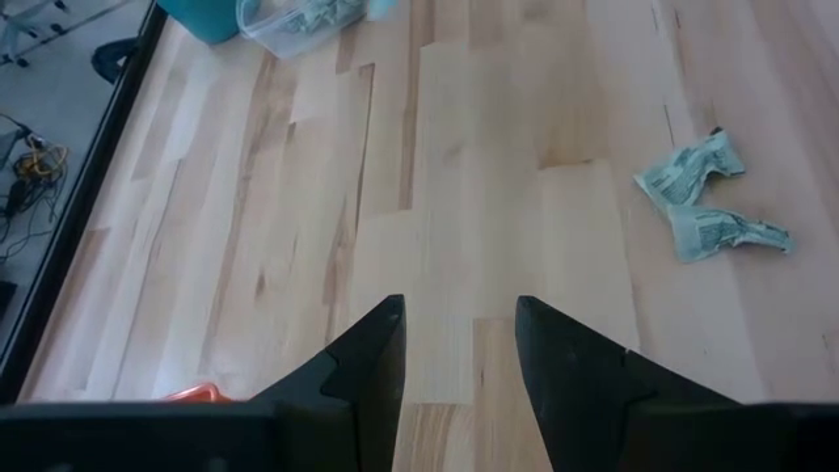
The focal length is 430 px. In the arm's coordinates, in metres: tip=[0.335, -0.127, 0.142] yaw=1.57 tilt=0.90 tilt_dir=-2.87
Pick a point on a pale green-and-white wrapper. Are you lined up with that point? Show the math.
Pale green-and-white wrapper: at (709, 228)
Going straight down, the gripper lands at: (529, 394)
Offset right in the image ≈ 0.100 m
Offset up in the image ≈ 0.068 m
Image right, in the arm's axes = (cos(yaw), sin(yaw)) = (cos(1.57), sin(1.57)) = (0.001, 1.000)
Image up, in the arm's axes = (-sin(yaw), cos(yaw)) = (-1.000, 0.001)
Move = offset right × image right + offset up × image up = 0.100 × (0.001, 1.000) + 0.068 × (-1.000, 0.001) = (-0.068, 0.100) m
New position = tip + move = (0.335, -0.127) + (-0.068, 0.100) = (0.267, -0.027) m
Distance to move = √((-0.068)² + 0.100²) = 0.121 m
Lined up (within 0.02 m)? 0.121 ≥ 0.02, so no
